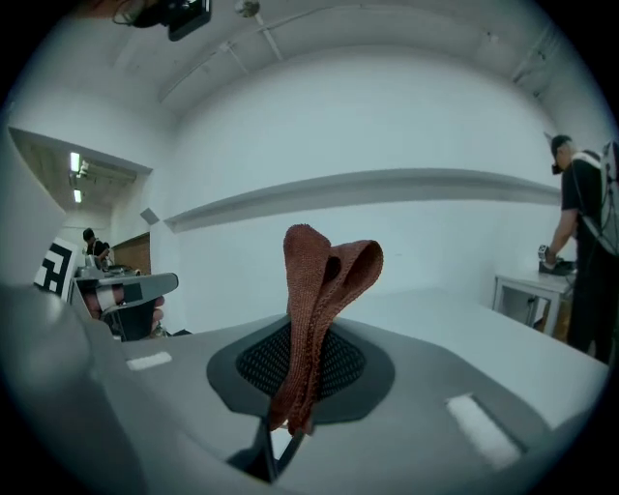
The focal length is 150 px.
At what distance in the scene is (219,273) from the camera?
1163mm

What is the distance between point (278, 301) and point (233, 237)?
625 mm

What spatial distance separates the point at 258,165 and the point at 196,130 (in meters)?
1.180

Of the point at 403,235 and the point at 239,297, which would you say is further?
the point at 239,297

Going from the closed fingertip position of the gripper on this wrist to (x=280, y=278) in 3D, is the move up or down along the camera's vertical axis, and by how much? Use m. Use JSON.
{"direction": "down", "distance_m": 0.194}

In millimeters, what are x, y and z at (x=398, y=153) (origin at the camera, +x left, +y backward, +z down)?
(-529, -700, -535)

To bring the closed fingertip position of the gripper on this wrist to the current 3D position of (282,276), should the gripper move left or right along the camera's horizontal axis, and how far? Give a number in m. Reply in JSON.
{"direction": "left", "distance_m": 0.176}

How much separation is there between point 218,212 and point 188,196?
0.359m

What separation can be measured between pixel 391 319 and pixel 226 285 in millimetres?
1287

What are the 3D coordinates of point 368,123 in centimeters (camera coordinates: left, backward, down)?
(-38.2, -73.7, -77.1)

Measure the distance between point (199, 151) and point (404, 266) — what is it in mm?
1988

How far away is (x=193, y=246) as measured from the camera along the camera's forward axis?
1265 mm

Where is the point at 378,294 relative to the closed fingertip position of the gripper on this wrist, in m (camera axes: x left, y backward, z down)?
(-0.441, -0.730, 0.262)

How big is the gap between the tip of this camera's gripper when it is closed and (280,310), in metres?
1.015

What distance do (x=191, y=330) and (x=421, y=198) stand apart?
8.318 feet

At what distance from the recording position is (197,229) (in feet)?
4.105

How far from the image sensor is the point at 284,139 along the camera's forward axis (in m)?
0.869

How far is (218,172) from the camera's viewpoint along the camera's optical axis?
3.313 feet

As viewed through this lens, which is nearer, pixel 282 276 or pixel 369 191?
pixel 369 191

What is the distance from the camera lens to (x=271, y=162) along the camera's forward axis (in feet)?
2.916

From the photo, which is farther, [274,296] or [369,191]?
[274,296]

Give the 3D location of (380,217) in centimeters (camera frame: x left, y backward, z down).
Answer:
(-44.5, -85.0, -16.8)

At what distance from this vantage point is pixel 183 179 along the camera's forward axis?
114.2 cm

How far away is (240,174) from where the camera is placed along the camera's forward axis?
3.115 feet

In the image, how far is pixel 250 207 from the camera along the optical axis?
1088 mm

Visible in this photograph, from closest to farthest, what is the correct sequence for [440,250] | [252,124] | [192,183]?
[440,250]
[252,124]
[192,183]

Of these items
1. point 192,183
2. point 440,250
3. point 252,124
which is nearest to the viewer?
point 440,250
